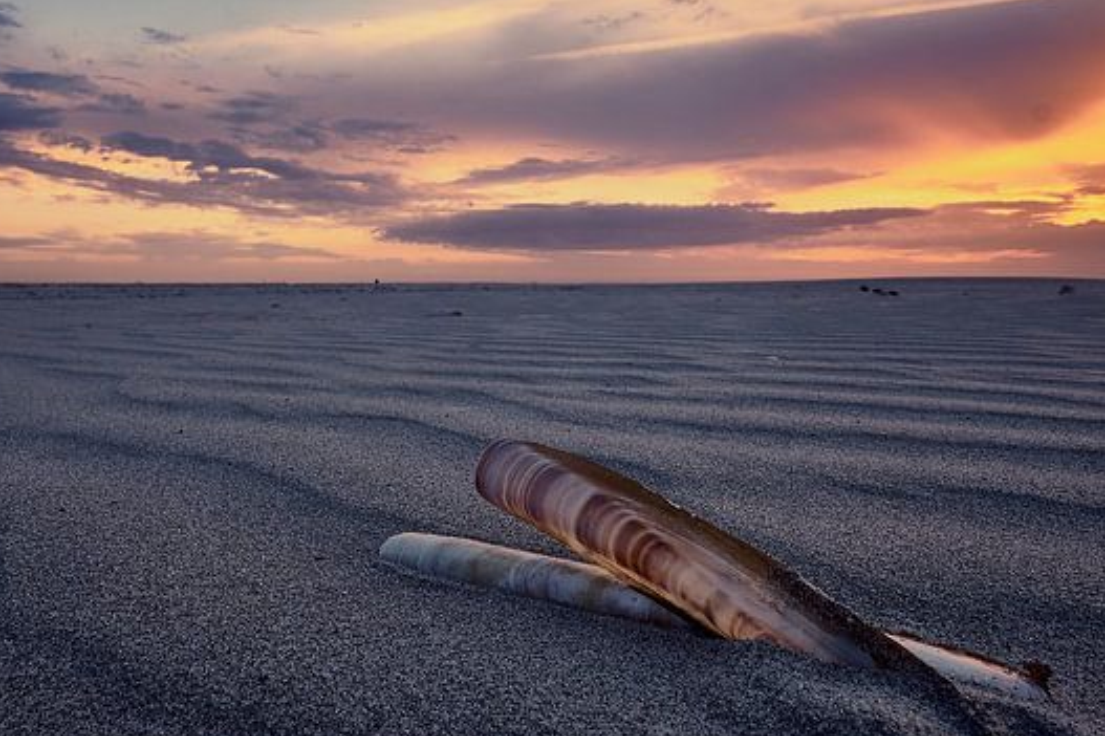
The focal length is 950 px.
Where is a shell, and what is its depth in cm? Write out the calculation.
Location: (707, 567)
Endpoints: (477, 466), (1043, 693)
Apparent size = sqrt((1043 - 477)^2 + (693 - 466)^2) = 610 px
True size: about 11.7 cm
Depth = focal length * true size / apparent size = 950 * 11.7 / 610 = 18.2 cm
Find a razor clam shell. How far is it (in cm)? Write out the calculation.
Location: (632, 600)
Endpoints: (380, 550), (1041, 688)
Apparent size = sqrt((1041 - 380)^2 + (688 - 550)^2) = 675 px
True size: about 15.0 cm
Depth = focal length * true size / apparent size = 950 * 15.0 / 675 = 21.1 cm
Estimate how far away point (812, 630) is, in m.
0.17
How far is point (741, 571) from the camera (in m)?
0.18
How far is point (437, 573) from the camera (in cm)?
22.4
